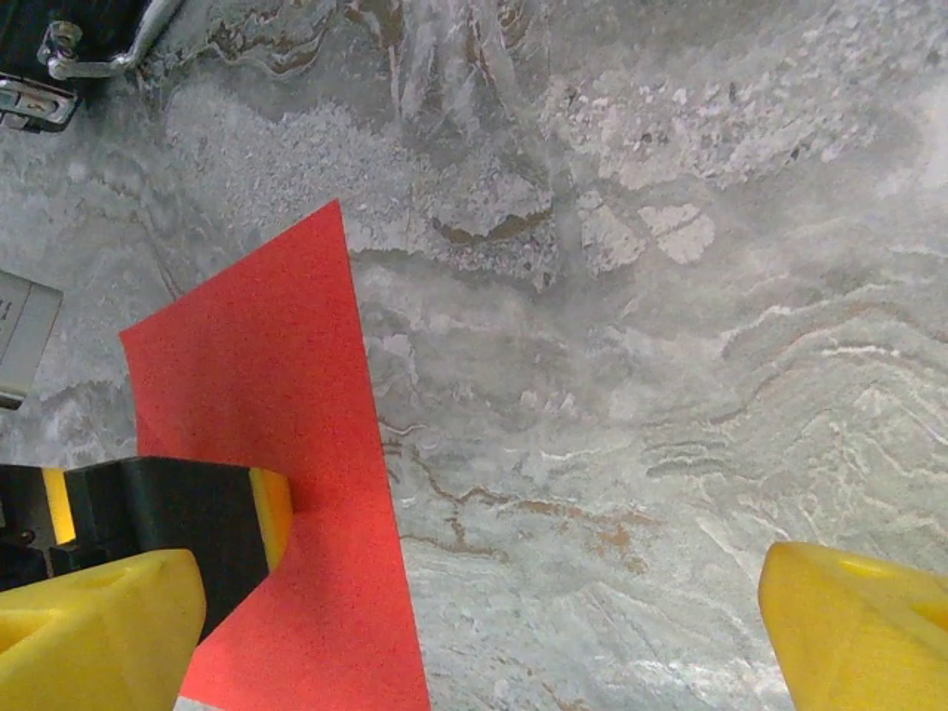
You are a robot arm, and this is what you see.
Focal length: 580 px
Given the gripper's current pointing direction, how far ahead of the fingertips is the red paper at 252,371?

14 cm.

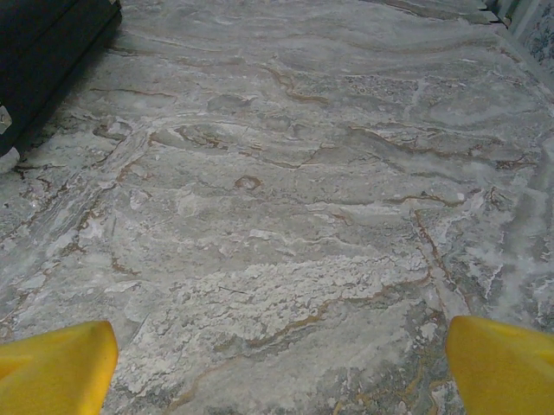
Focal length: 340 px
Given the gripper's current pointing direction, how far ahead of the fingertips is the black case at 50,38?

17 cm.

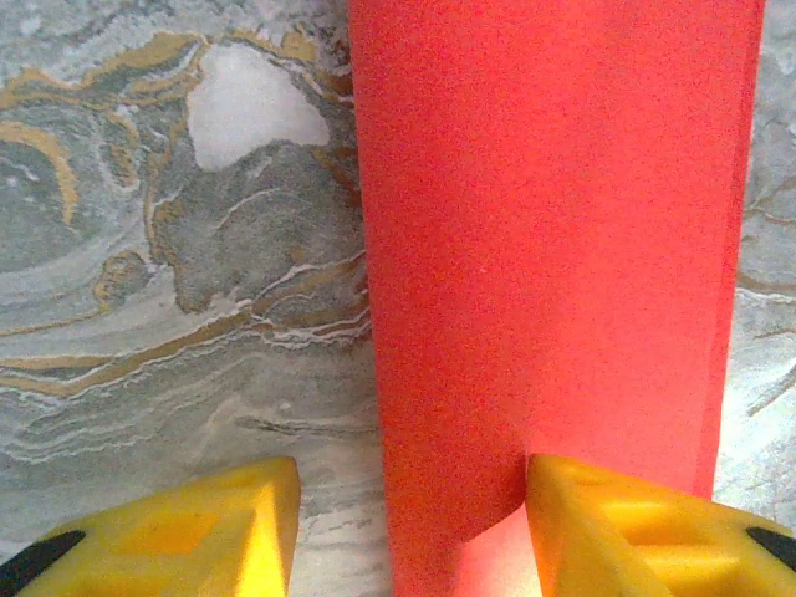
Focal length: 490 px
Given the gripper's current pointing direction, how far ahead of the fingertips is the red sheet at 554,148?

3 cm.

